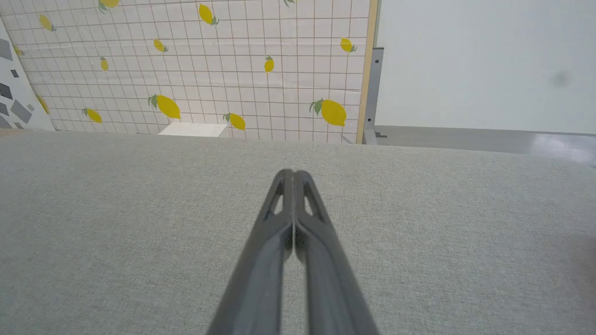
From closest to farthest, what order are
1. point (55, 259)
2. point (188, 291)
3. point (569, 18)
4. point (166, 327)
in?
point (166, 327) → point (188, 291) → point (55, 259) → point (569, 18)

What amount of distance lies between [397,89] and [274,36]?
1.570ft

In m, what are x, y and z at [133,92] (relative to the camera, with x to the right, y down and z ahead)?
(-0.584, -0.266, 0.975)

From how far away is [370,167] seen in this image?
0.375 meters

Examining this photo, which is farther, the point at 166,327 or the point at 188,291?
the point at 188,291

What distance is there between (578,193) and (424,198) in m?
0.187

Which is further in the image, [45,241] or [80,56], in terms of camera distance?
[80,56]

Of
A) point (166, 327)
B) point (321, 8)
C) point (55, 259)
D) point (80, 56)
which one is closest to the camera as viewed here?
point (166, 327)

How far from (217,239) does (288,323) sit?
0.104 meters

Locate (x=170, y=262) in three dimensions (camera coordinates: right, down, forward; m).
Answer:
(-0.112, 0.084, 0.251)

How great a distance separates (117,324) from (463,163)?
1.359ft

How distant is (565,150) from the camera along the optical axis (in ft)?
3.425

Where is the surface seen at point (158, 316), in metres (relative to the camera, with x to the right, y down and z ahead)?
(-0.104, 0.111, 0.213)

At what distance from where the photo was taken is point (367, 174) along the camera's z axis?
36.2cm

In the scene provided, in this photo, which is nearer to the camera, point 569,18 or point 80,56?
point 569,18

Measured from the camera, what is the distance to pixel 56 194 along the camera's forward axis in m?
0.328

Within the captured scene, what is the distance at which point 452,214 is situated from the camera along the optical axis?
298 millimetres

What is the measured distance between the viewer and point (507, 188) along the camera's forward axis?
339 mm

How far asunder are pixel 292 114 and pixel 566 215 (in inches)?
28.89

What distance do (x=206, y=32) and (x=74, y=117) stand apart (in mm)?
695

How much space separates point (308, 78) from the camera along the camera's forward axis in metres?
0.862

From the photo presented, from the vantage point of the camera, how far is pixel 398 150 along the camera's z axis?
42.0 centimetres

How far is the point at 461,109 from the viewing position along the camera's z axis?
1.026 meters
